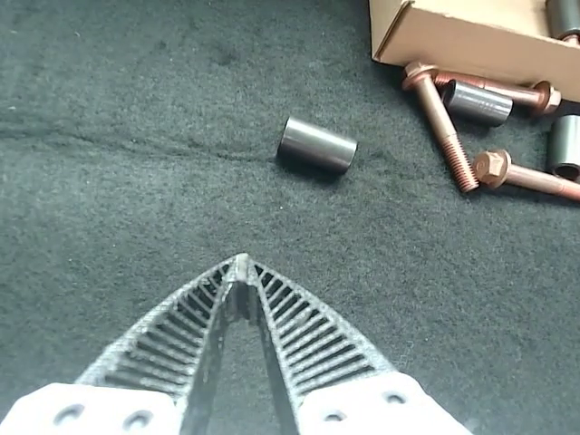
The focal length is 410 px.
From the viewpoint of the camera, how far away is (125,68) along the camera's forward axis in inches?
7.51

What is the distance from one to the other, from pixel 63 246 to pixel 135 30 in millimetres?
111

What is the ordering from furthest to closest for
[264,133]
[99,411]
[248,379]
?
[264,133], [248,379], [99,411]

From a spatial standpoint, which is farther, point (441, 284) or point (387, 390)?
point (441, 284)

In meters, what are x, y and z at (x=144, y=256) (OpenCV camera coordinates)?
(-0.054, 0.017, 0.161)

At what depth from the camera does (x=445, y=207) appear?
0.655ft

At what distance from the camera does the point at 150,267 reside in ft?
0.525

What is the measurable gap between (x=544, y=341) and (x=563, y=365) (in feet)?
0.042

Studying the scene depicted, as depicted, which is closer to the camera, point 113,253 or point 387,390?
point 387,390

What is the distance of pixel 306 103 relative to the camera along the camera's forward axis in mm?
206

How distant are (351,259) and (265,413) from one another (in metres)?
0.070

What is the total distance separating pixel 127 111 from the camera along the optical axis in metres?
0.183

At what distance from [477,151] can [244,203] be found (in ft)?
0.423

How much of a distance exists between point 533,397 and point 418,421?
0.458ft

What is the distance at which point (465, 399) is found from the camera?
0.166 metres

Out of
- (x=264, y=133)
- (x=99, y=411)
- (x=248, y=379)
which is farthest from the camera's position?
(x=264, y=133)

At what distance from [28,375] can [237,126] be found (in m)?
0.127

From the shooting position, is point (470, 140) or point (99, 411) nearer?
point (99, 411)

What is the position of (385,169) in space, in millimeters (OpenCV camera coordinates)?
(50, -21, 201)

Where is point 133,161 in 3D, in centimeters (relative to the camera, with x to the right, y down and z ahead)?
(-6.3, -2.1, 17.5)

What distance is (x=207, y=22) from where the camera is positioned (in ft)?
0.695

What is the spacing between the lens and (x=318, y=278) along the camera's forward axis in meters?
0.173

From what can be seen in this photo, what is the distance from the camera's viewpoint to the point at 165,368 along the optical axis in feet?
0.267
